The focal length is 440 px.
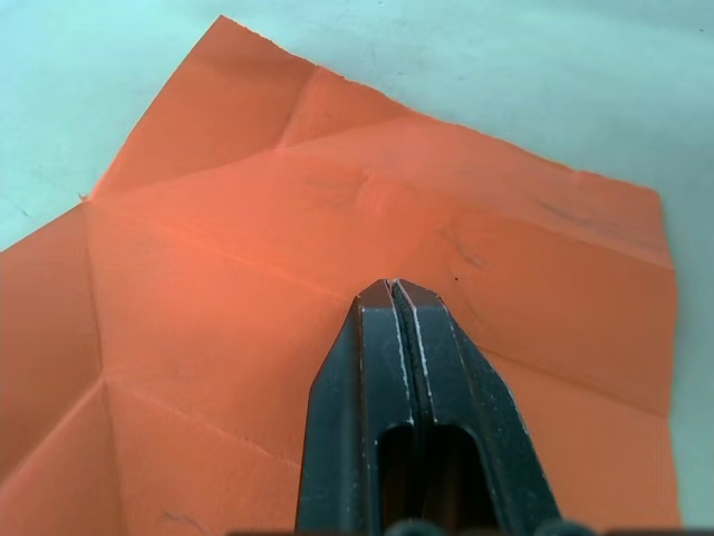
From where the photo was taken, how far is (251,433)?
8.5 cm

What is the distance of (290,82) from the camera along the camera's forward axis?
5.61 inches

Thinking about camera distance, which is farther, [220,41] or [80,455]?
[220,41]

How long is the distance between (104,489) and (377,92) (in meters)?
0.129

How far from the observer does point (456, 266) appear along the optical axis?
4.39 inches

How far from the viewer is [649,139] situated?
0.142m

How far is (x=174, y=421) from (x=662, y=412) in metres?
0.101

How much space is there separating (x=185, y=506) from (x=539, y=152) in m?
0.129

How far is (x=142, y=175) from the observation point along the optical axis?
0.120 meters

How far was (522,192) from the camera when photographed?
4.79 inches

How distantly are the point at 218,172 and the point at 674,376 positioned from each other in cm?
12.2

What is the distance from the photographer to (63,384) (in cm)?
8.7

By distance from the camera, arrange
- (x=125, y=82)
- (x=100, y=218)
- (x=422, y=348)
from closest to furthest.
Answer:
(x=422, y=348), (x=100, y=218), (x=125, y=82)

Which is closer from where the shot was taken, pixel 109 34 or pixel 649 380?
pixel 649 380

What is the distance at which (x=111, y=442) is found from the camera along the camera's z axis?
0.083 metres

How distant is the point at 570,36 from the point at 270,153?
132 mm

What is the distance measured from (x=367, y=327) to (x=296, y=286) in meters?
0.040

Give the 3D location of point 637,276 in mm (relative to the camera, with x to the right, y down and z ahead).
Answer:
(70, 2, 109)

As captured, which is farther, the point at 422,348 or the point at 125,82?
the point at 125,82

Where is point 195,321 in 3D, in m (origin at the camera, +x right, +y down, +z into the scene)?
(-0.036, 0.012, 0.099)

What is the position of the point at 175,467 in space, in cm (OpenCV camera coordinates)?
(-3.4, 3.8, 8.2)

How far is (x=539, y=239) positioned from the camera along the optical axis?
11.3cm

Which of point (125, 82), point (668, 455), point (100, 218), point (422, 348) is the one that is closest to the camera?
point (422, 348)
